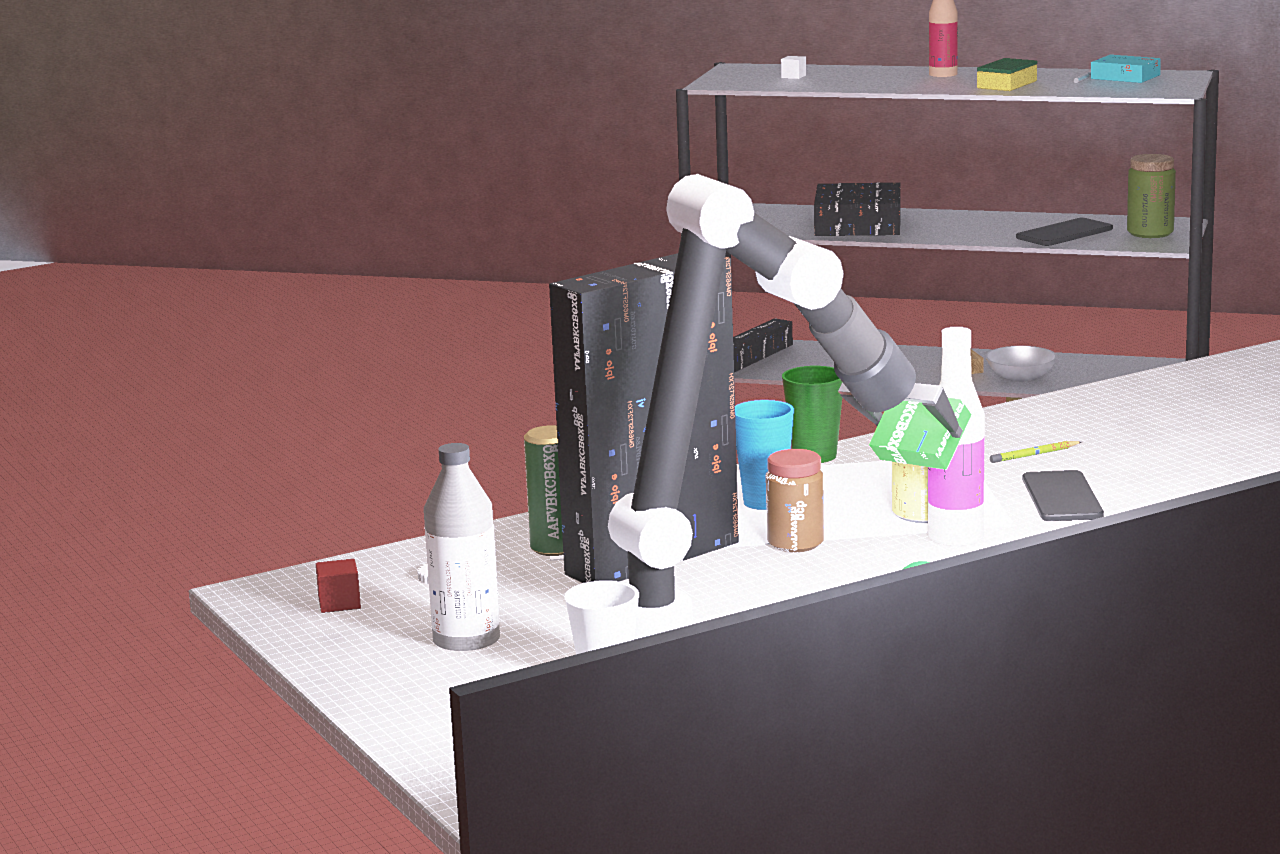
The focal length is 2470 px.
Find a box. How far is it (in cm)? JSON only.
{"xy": [614, 409], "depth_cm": 254.1}
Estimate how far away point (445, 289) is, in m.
6.53
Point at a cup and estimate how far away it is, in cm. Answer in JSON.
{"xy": [758, 443], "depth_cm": 275.3}
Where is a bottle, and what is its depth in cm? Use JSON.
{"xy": [461, 556], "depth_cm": 241.7}
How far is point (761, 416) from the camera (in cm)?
280.7
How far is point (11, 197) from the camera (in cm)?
693.6
